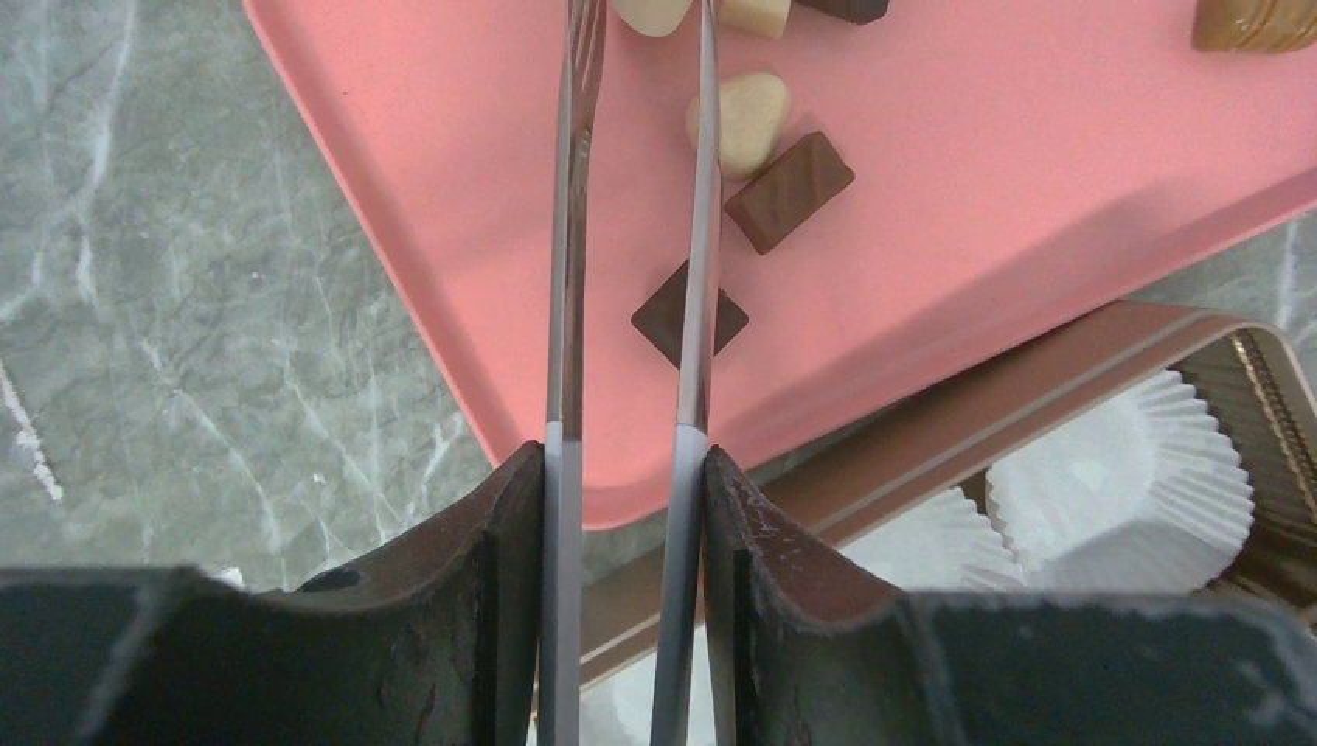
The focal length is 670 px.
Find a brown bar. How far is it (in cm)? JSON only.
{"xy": [806, 177], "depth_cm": 20.2}
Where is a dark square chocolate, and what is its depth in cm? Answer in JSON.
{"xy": [660, 317], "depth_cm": 20.4}
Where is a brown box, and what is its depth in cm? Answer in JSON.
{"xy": [921, 451], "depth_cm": 18.9}
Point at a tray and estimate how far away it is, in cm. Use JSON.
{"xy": [1072, 154], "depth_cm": 21.1}
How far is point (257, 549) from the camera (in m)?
0.239
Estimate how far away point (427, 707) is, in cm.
6.6
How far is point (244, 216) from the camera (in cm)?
21.8
